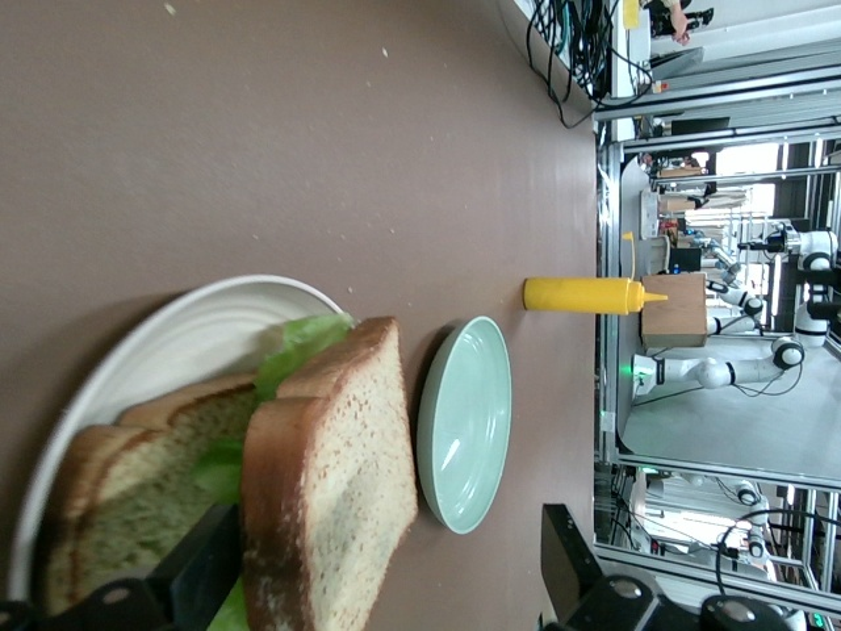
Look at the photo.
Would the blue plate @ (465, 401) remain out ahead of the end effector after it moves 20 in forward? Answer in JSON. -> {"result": false}
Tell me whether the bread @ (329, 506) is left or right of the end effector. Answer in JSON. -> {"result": "left"}
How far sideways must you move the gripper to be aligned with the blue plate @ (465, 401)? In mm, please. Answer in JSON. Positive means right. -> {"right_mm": 51}
